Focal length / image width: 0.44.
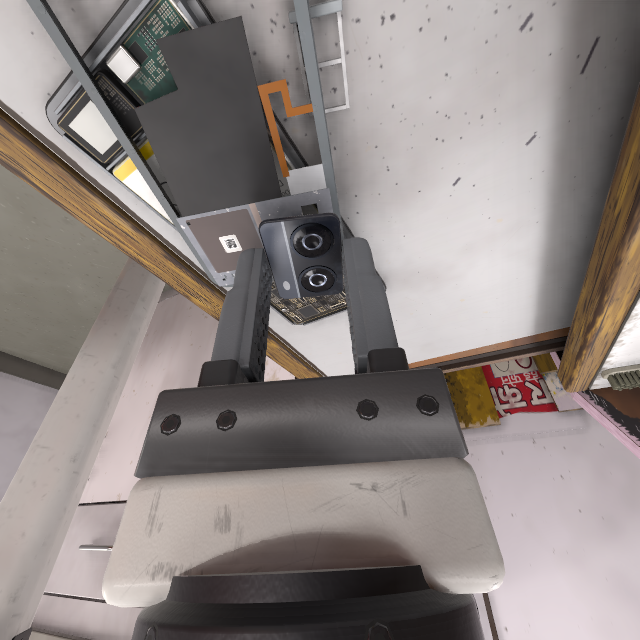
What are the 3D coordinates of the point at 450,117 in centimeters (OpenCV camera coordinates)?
(4.9, -7.6, 11.3)

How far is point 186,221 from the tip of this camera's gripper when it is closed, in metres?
0.056

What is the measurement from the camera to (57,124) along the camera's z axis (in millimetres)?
112

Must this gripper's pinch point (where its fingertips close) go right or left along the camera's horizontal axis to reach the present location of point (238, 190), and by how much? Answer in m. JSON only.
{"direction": "left", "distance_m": 0.027}

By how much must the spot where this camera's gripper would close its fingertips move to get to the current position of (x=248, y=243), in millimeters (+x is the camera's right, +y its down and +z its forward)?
(-28, -10, 16)

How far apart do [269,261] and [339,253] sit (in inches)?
1.15

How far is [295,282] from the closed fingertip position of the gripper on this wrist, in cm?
1.3

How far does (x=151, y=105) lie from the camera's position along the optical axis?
9.9 cm

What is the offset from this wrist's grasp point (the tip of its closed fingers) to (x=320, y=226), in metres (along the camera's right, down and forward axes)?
(0.006, -0.009, -0.015)

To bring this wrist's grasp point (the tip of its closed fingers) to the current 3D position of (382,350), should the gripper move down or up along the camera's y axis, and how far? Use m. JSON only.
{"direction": "down", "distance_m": 0.035}

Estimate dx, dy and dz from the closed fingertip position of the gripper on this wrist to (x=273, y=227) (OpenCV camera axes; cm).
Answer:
(-1.1, -0.9, -1.5)

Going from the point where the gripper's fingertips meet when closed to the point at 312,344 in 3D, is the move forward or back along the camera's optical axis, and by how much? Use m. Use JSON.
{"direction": "forward", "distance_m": 0.121}

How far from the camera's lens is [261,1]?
0.290 feet

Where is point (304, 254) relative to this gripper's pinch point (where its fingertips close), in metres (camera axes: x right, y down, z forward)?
(0.000, -0.001, -0.005)

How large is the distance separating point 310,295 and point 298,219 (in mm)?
41

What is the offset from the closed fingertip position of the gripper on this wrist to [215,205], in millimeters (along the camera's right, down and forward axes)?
(-38, -23, 0)

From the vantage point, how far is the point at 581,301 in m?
0.166

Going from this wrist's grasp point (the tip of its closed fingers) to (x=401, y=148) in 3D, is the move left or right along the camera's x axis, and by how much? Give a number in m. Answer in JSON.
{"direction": "right", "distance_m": 0.039}

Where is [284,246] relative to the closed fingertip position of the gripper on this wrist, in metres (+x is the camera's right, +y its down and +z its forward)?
(-0.008, -0.003, -0.008)

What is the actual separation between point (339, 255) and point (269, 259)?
2.9 centimetres
